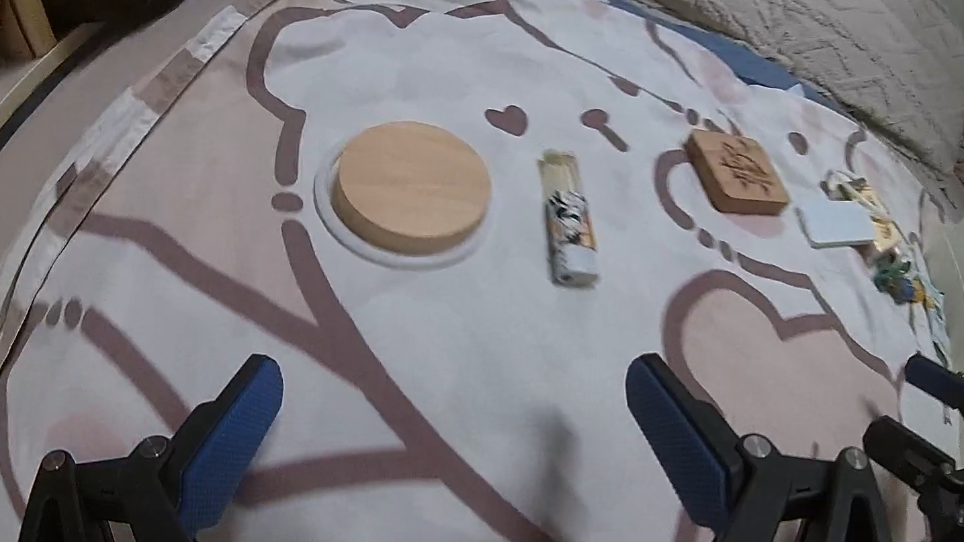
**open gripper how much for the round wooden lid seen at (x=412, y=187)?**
Approximately 6.5 cm.

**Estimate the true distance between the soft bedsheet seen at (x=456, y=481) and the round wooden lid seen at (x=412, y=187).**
Close to 11.4 cm.

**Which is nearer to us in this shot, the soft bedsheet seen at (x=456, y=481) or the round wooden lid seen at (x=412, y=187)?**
The soft bedsheet, by the look of it.

